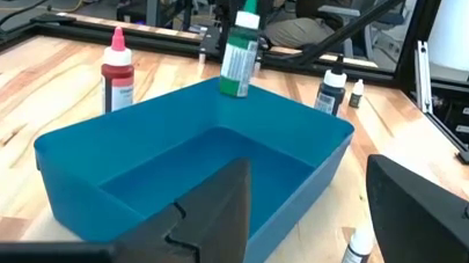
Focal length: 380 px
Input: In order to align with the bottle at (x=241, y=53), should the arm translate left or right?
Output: left
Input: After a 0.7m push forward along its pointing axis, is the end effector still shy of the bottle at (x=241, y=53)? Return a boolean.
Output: False
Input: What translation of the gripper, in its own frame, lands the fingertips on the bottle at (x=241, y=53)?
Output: Left 0.052m, down 0.029m, forward 0.315m
